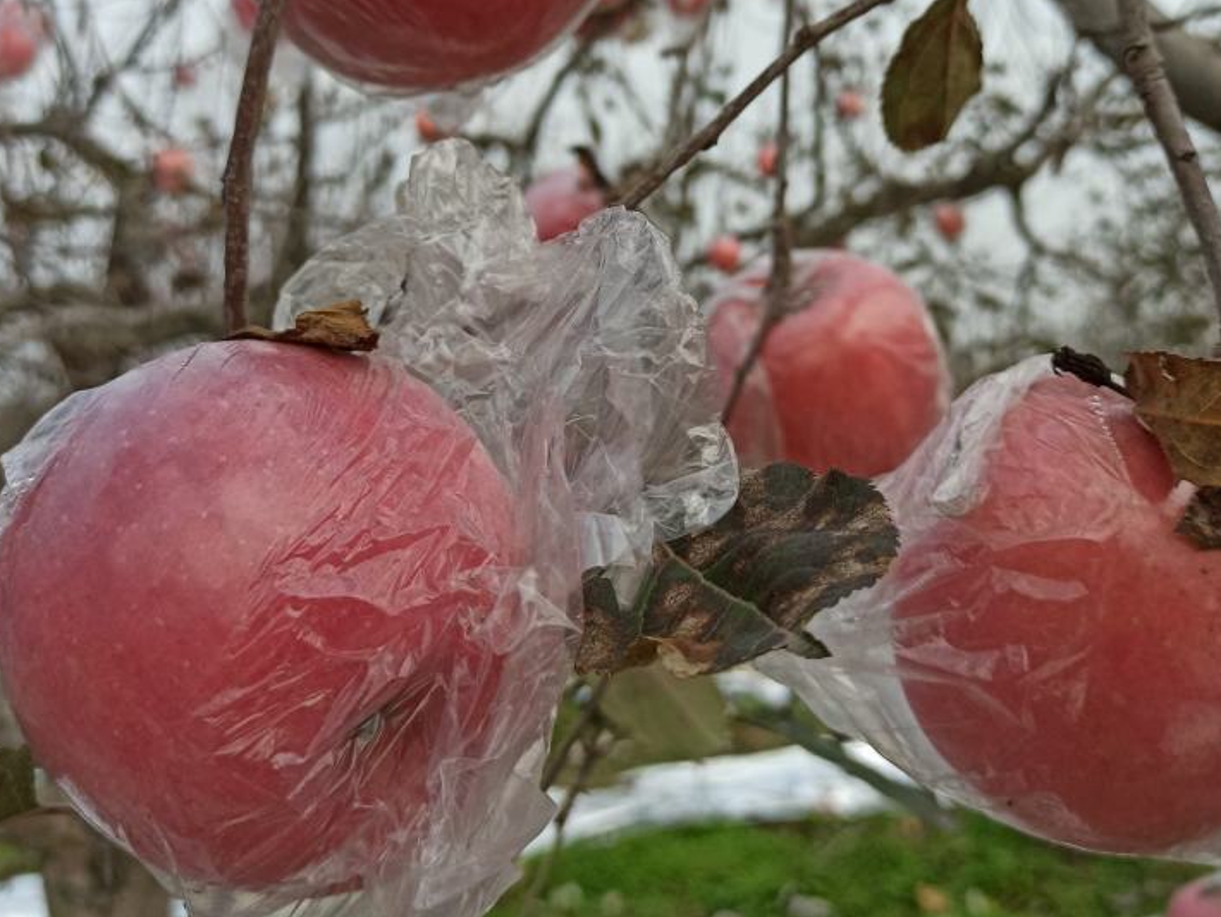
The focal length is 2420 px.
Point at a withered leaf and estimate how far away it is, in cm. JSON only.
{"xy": [747, 575], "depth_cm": 39.7}
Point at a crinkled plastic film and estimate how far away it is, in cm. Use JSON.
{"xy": [355, 565], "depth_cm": 38.4}
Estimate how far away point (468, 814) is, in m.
0.413
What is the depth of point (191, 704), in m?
0.374
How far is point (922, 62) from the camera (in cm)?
56.2
